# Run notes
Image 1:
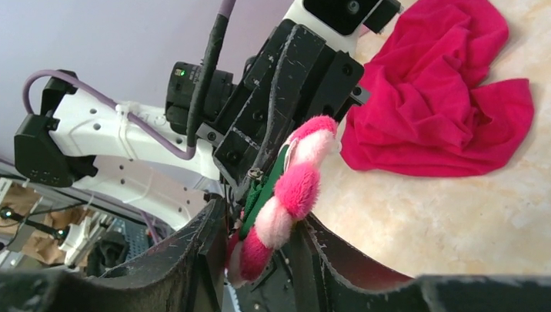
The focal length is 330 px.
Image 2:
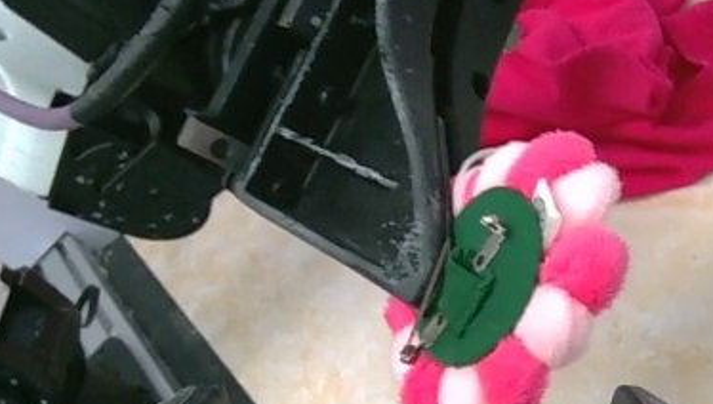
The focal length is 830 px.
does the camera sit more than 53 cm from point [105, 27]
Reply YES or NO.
NO
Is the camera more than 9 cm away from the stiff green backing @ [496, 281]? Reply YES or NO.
YES
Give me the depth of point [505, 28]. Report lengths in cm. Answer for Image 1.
44.4 cm
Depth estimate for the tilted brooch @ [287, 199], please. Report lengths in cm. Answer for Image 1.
10.3 cm
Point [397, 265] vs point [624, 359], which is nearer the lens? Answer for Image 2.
point [397, 265]
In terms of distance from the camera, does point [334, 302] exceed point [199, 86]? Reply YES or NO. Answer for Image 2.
YES
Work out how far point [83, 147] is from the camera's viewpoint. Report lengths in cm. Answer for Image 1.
35.6 cm
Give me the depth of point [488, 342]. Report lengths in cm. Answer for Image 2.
16.7 cm
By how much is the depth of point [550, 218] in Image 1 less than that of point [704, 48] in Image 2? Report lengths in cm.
12.8 cm
